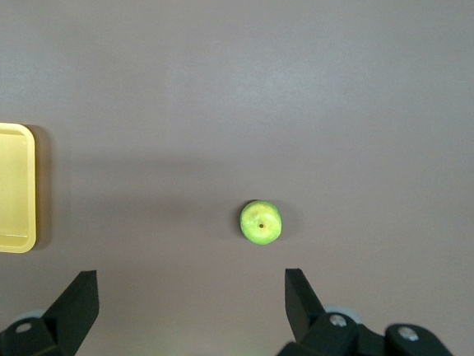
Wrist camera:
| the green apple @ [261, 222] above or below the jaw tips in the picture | above |
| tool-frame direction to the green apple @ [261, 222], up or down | down |
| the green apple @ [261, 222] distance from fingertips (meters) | 0.444 |
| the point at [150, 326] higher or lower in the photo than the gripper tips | lower |
